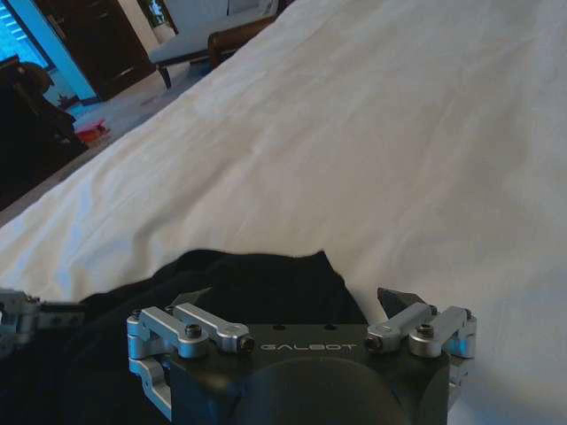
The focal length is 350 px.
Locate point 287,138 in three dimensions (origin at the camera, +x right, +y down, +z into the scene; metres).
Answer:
(0.008, -0.092, 0.418)

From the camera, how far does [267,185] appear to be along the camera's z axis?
357 mm

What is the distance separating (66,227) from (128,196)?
9.2 centimetres

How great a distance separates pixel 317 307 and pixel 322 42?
0.585m

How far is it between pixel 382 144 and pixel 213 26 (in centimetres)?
355.5

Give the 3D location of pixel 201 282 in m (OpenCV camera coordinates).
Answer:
(-0.055, 0.048, 0.242)

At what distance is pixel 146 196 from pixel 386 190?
0.899ft

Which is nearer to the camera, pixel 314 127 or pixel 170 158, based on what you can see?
pixel 314 127

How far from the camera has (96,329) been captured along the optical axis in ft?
0.722

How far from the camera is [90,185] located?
0.522 metres

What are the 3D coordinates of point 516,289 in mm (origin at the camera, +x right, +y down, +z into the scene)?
(134, 43, 196)

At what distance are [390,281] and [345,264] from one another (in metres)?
0.036

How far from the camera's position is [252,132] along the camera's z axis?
0.463 metres

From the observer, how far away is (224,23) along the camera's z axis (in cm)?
319.0

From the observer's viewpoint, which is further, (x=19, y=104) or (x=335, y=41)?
(x=19, y=104)

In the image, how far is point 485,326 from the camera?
18.8cm

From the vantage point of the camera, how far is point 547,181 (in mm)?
239

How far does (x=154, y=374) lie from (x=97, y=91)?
4.947 metres

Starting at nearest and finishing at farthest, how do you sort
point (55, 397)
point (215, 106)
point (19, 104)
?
1. point (55, 397)
2. point (215, 106)
3. point (19, 104)

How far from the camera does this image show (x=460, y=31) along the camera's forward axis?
484 mm

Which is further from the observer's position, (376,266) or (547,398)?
(376,266)

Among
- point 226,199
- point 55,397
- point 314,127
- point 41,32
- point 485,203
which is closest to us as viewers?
point 55,397

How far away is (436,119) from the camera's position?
34.0cm
